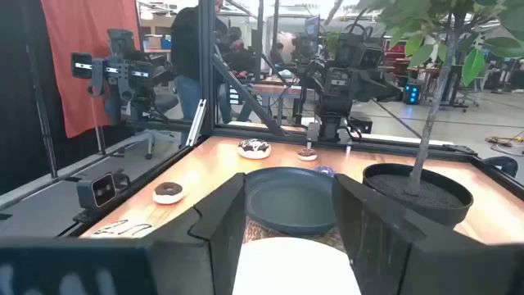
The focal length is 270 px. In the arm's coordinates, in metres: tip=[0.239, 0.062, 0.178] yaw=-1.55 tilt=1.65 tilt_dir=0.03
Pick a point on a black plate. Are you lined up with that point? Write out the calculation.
Black plate: pixel (288, 191)
Going straight down, the gripper lands: below the picture
Offset right in the picture ≈ 0.044 m
Offset up in the picture ≈ 0.335 m
Picture right, in the arm's axes = (cos(yaw), sin(yaw)) = (cos(-1.55), sin(-1.55)) = (0.021, -1.000)
Picture up, in the arm's axes = (-sin(yaw), cos(yaw)) = (1.000, 0.021)
Move = offset right × picture right + offset up × picture up = 0.044 × (0.021, -1.000) + 0.335 × (1.000, 0.021) = (0.336, -0.037) m
Goal = tip + move = (0.239, 0.062) + (0.336, -0.037) = (0.575, 0.025) m
Distance to move = √(0.336² + (-0.037)²) = 0.338 m
Lined up (within 0.02 m)? 0.338 ≥ 0.02, so no
